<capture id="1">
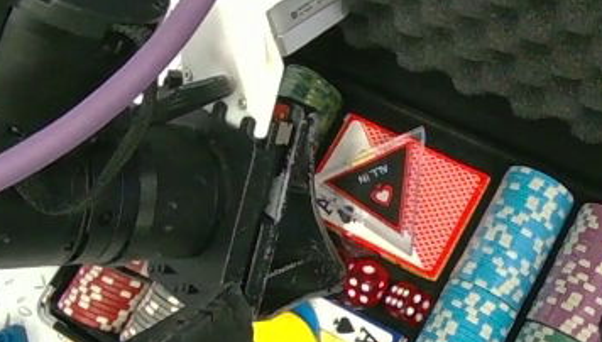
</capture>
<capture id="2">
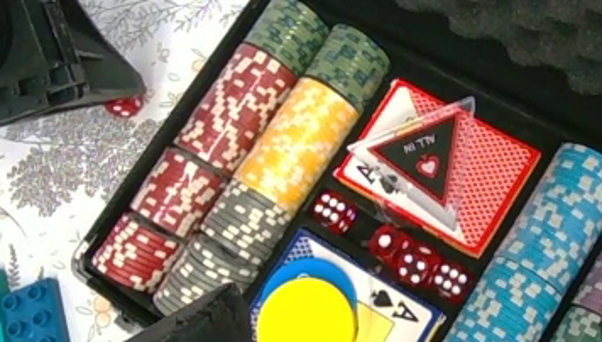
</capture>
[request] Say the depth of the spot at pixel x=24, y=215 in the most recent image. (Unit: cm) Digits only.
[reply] 48.9
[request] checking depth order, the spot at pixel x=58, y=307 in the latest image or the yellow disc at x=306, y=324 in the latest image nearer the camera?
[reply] yellow disc at x=306, y=324 in the latest image
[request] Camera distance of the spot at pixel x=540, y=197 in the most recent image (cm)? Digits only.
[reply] 34.5
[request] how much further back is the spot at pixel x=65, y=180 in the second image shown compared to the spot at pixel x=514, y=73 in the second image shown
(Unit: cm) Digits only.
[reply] 11.5
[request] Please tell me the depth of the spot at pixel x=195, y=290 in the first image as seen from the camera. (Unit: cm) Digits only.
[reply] 32.4
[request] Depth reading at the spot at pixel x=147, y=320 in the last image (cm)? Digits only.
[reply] 39.9
